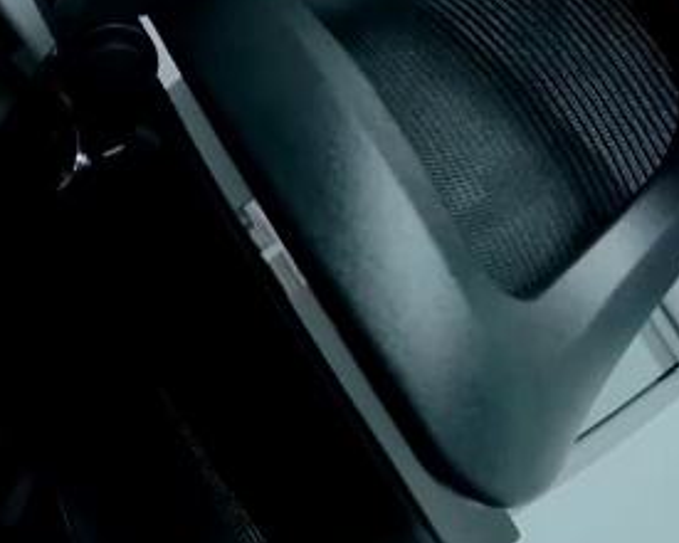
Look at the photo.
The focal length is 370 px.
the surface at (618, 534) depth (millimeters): 630
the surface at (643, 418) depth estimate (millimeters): 752
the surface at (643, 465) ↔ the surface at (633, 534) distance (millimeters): 189
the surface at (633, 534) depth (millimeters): 618
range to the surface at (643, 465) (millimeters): 676
